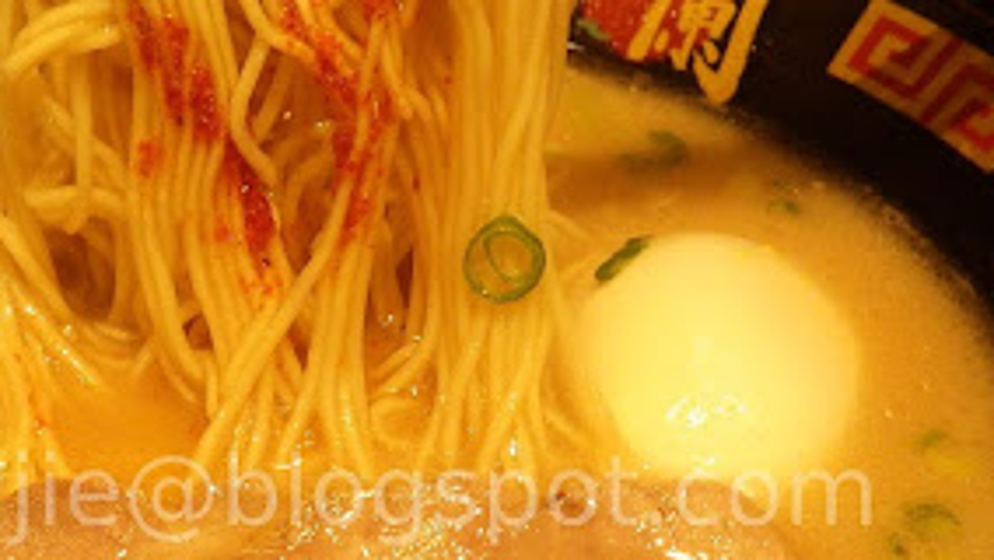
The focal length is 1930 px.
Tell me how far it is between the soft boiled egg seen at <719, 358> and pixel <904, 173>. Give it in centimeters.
About 4.4 centimeters.
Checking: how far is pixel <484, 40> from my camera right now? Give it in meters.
About 0.259 meters.
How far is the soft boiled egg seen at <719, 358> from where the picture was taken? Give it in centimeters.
About 26.2 centimeters.
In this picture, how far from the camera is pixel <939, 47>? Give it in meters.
About 0.268 meters.
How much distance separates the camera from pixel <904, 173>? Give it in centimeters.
About 27.8 centimeters.
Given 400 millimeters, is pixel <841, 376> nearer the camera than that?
Yes.
